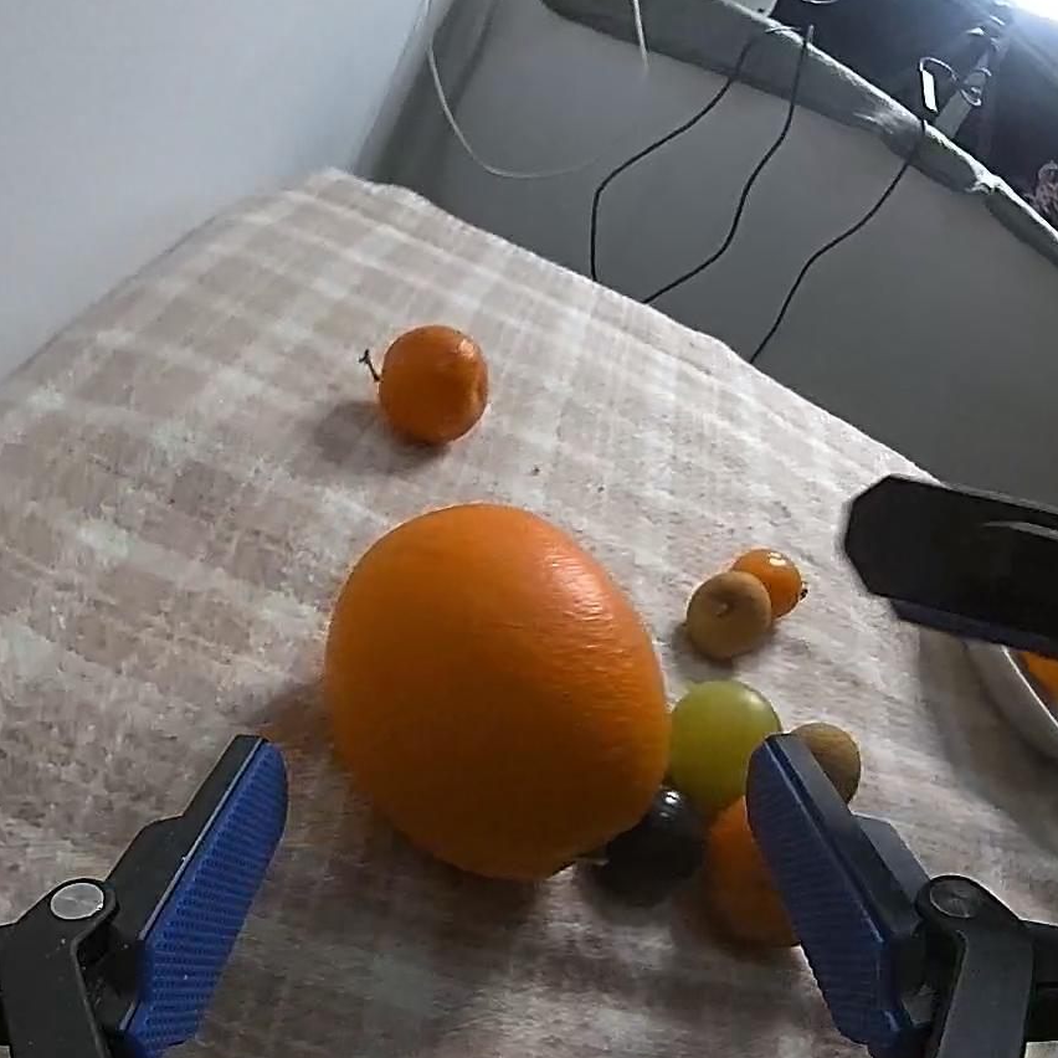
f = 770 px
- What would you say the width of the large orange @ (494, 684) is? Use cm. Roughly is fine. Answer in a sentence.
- I'd put it at 6 cm.
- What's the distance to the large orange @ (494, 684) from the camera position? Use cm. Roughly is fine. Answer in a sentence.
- It's roughly 12 cm from the lens.
